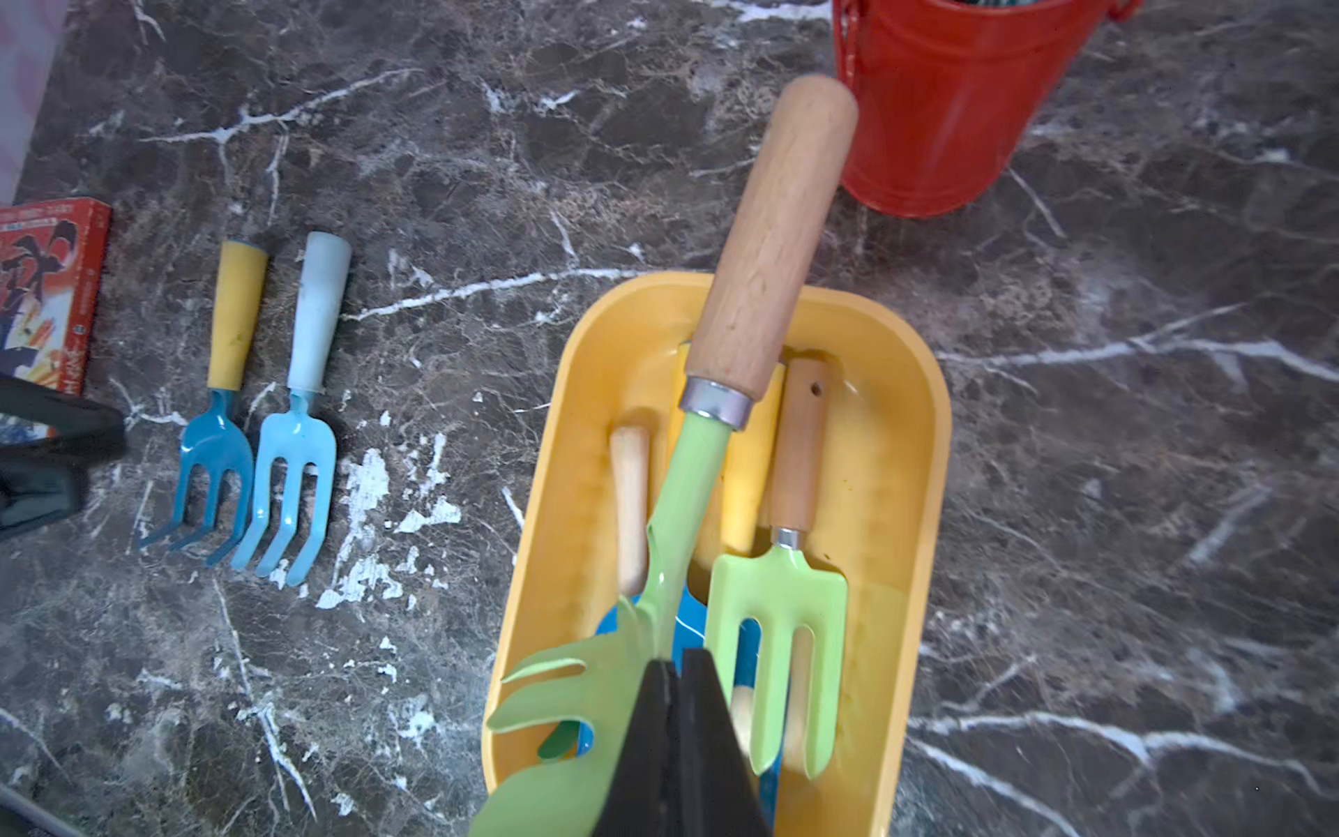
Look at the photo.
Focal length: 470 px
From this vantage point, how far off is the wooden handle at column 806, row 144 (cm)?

12.0 centimetres, roughly.

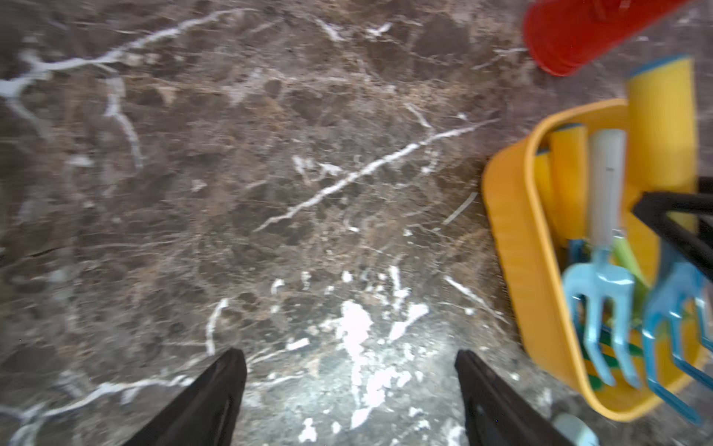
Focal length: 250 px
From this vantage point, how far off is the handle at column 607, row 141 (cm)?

22.9 centimetres, roughly.

